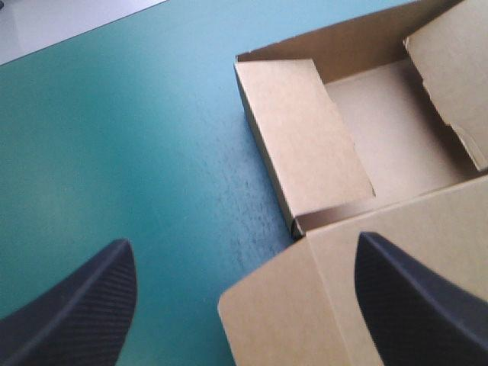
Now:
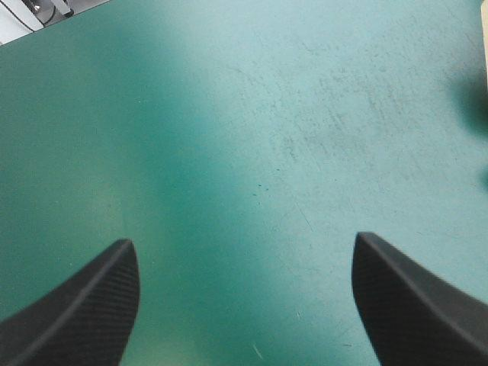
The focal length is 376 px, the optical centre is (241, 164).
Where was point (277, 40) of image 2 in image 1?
[220, 121]
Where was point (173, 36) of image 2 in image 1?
[104, 110]
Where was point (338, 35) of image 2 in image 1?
hidden
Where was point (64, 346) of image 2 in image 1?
on the gripper
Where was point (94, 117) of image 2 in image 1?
[13, 213]
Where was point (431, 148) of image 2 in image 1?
hidden
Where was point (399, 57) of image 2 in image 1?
hidden
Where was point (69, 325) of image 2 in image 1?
on the gripper
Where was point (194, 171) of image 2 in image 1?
hidden
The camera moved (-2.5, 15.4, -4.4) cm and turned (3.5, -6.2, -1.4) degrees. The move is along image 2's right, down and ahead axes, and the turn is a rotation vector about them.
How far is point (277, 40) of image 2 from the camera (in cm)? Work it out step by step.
In image 1: (220, 121)
Lens distortion: small
With the camera's turn undone = (220, 121) rotated by (-3.5, 6.2, 1.4) degrees = (262, 144)
Parallax in y = 144 − 40 = 104 px
Pixels from centre = 144 − 164 = -20 px
Depth = (focal length × move down − pixels from centre × move ahead) ÷ parallax = (376 × 15.4 − (-20) × (-4.4)) ÷ 104 = (5790.4 − 88) ÷ 104 = 5702.4 ÷ 104 = 54.8 cm
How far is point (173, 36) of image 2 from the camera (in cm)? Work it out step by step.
In image 1: (104, 110)
Lens distortion: small
With the camera's turn undone = (104, 110) rotated by (-3.5, 6.2, 1.4) degrees = (150, 132)
Parallax in y = 132 − 36 = 96 px
Pixels from centre = 132 − 164 = -32 px
Depth = (focal length × move down − pixels from centre × move ahead) ÷ parallax = (376 × 15.4 − (-32) × (-4.4)) ÷ 96 = (5790.4 − 140.8) ÷ 96 = 5649.6 ÷ 96 = 58.9 cm
